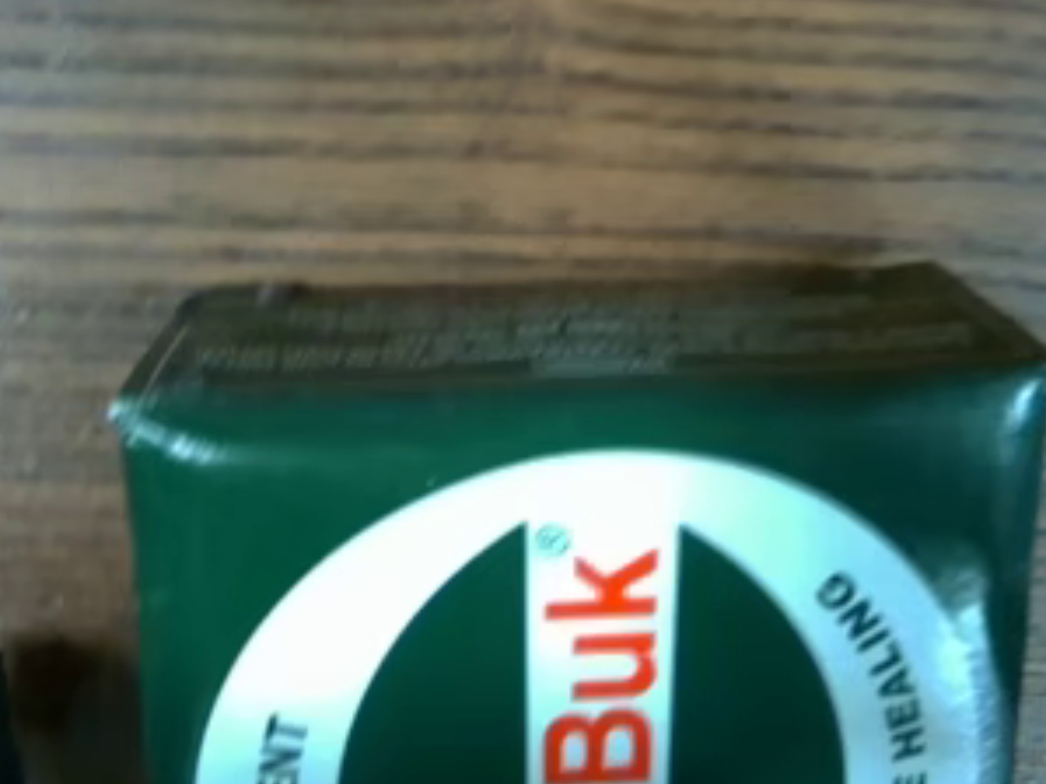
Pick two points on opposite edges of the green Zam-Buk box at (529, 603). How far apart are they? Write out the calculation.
Physical size ≈ 6.2 cm
Opposite edges: (141, 603), (1023, 603)
Size in the image = 1023 - 141 = 882 px
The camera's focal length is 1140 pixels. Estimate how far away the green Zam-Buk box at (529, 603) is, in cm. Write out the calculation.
Depth = focal length * physical size / size in the image = 1140 * 6.2 / 882 = 8.0 cm
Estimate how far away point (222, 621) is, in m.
0.076
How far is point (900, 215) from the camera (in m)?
0.104
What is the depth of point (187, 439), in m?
0.073
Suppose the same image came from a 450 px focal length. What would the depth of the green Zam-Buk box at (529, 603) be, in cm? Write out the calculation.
Depth = focal length * physical size / size in the image = 450 * 6.2 / 882 = 3.2 cm
